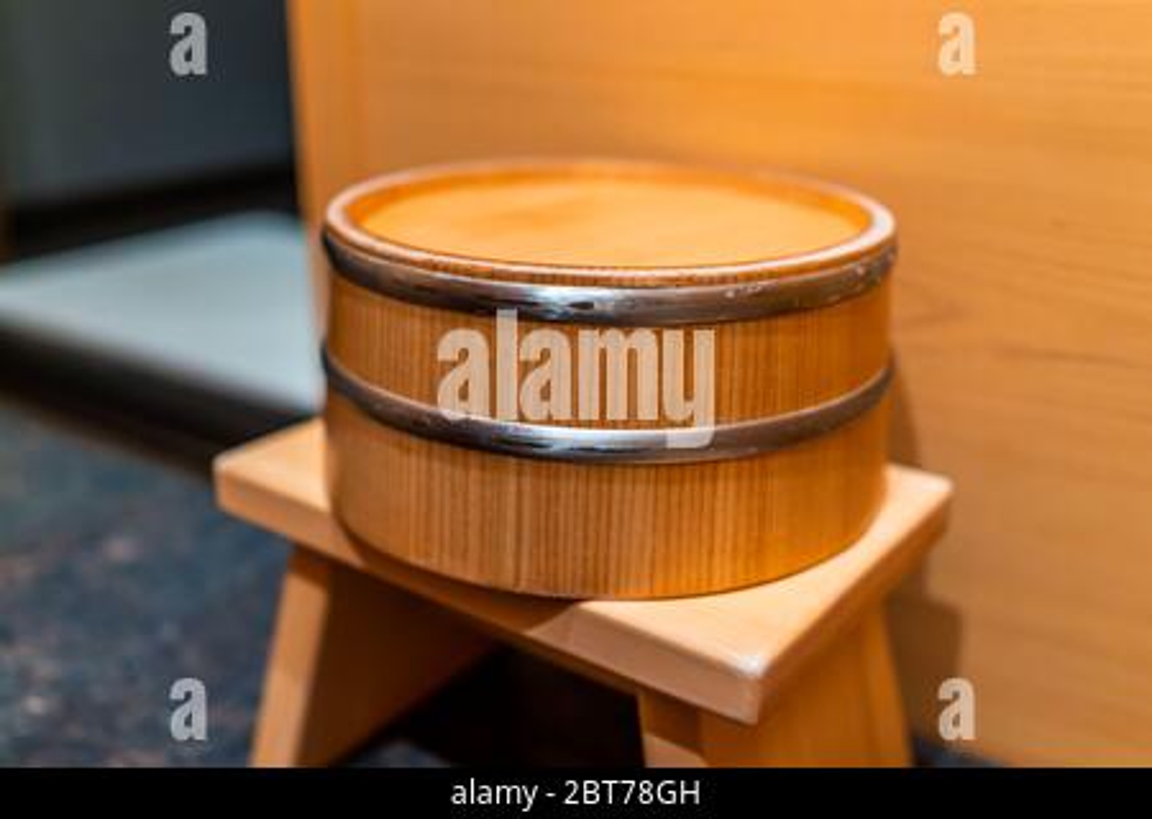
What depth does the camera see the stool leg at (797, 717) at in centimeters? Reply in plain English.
The distance between the lens and the stool leg at (797, 717) is 75.2 cm.
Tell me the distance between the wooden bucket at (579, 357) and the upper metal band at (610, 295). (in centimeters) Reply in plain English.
The vector from the wooden bucket at (579, 357) to the upper metal band at (610, 295) has a length of 2.6 cm.
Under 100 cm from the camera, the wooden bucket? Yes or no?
Yes
